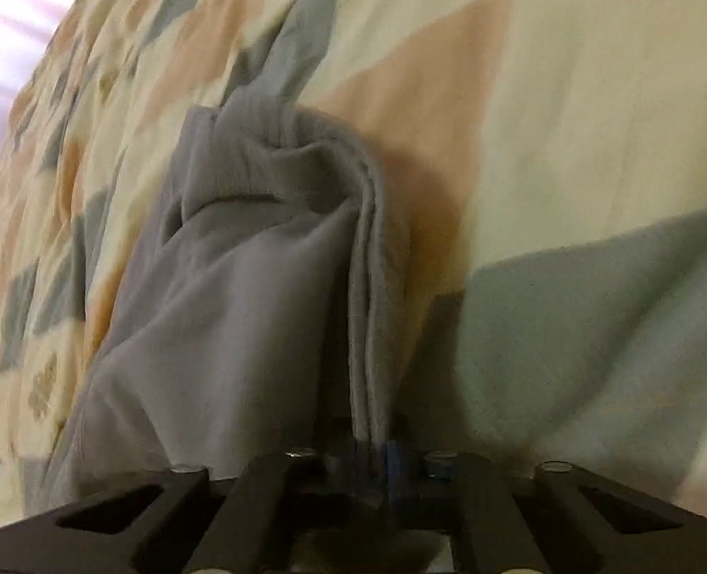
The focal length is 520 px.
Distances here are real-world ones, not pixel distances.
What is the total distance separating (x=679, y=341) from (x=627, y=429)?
0.095ft

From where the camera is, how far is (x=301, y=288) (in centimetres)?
15.0

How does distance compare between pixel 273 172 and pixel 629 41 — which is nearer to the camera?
pixel 629 41

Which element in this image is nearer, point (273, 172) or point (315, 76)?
point (273, 172)

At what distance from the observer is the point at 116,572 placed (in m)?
0.06

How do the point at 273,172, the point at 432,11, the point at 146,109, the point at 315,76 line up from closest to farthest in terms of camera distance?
the point at 273,172
the point at 432,11
the point at 315,76
the point at 146,109

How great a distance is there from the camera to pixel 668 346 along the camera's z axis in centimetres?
12.6

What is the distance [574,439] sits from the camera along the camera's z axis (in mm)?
132

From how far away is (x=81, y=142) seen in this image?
553mm

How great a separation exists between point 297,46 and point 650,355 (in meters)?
0.26

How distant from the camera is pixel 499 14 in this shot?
0.19 metres

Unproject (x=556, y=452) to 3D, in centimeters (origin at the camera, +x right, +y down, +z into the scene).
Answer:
(5.7, 4.6, 13.4)

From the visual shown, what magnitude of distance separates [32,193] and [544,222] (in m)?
0.69

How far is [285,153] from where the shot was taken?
186mm

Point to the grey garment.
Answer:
(247, 284)

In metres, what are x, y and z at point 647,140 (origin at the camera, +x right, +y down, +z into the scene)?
(0.091, -0.046, 0.141)

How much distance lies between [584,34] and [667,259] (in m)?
0.09

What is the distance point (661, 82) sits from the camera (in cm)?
14.0

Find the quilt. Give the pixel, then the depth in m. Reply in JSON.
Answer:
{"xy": [618, 80], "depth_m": 0.151}
